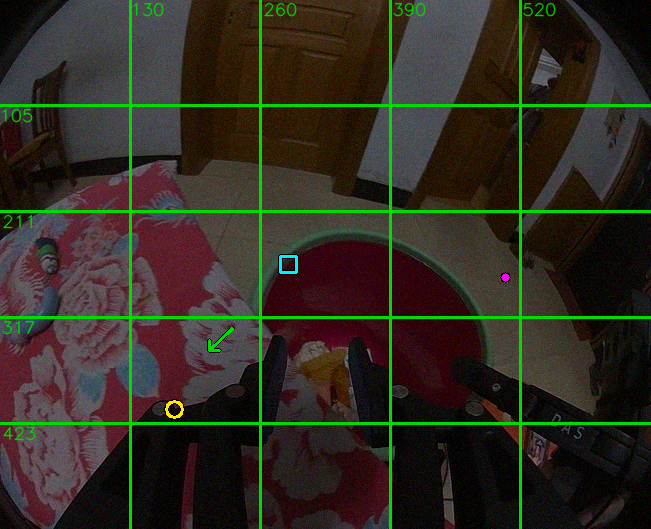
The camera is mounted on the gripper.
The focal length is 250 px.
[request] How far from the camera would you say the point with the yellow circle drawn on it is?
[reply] Roughly 6.6 centimetres.
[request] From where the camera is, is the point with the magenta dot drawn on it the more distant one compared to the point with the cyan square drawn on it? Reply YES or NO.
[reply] YES.
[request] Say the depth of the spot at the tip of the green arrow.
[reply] Roughly 15.0 centimetres.
